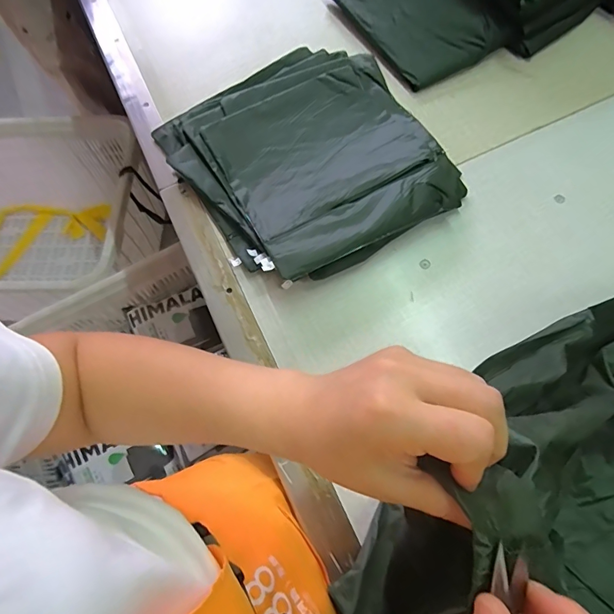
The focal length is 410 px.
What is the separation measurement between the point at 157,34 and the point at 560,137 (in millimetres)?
701

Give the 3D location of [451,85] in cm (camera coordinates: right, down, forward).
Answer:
(23.4, -35.9, 67.0)

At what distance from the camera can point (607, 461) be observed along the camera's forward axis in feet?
1.450

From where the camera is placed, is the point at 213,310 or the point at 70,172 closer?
the point at 213,310

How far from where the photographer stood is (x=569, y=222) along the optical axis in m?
0.567

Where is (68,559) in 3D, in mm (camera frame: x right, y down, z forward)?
(-103, 109, 179)

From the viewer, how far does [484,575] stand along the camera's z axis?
0.582 feet

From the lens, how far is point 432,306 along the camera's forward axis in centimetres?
53.4

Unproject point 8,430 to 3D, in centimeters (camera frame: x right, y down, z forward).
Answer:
(-16.7, 6.9, 23.1)

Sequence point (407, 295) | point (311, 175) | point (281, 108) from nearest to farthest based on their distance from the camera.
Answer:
1. point (407, 295)
2. point (311, 175)
3. point (281, 108)

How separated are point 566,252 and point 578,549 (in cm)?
35.2

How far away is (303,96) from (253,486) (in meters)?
0.578

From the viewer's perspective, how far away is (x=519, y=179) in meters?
0.599

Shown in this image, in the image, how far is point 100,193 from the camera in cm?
149.6

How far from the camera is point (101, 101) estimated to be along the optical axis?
51.91 inches

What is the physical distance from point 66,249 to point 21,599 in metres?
1.601

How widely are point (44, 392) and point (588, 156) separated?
72.5 cm

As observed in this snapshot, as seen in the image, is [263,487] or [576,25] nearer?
[263,487]

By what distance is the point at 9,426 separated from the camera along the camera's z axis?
232 millimetres

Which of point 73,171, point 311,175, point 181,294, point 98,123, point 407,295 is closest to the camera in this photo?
point 407,295

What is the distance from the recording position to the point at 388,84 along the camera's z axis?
0.666 m

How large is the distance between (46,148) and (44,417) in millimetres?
1380

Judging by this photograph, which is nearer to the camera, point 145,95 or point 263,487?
point 263,487
